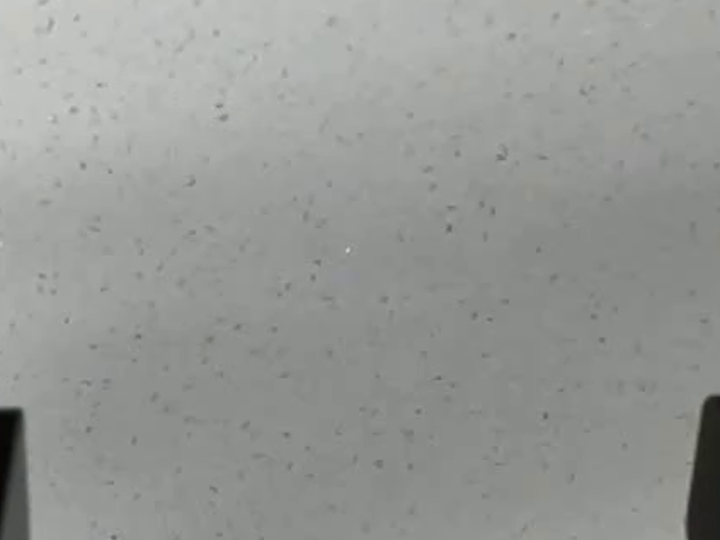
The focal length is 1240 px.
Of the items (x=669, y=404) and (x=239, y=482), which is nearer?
(x=239, y=482)

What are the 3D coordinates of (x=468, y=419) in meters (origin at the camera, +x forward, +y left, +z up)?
(0.467, -0.038, -0.055)

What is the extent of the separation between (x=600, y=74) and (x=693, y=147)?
4.7cm

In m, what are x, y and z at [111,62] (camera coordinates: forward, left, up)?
(0.389, 0.079, 0.066)

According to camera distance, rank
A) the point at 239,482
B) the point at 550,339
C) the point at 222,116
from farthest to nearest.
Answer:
the point at 550,339 > the point at 239,482 > the point at 222,116

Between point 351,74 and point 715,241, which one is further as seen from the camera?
point 715,241

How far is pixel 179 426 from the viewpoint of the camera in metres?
0.428

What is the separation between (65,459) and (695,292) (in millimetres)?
238

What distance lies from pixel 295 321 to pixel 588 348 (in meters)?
0.113

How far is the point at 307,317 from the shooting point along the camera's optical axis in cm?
43.5

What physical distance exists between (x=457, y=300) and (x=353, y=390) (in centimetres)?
4.8

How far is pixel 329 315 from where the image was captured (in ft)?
1.434

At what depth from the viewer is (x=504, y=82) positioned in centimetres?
43.8

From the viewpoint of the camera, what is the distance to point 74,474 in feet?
1.373

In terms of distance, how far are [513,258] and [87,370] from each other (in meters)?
0.155

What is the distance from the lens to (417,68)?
1.397 ft

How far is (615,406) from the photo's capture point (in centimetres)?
48.7

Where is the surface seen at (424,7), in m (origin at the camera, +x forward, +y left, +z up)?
(0.422, -0.020, 0.086)

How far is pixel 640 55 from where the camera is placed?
0.453 meters

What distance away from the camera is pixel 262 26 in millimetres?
403

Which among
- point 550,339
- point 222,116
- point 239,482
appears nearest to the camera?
point 222,116

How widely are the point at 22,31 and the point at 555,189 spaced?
193 millimetres

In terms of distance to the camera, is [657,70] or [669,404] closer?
[657,70]
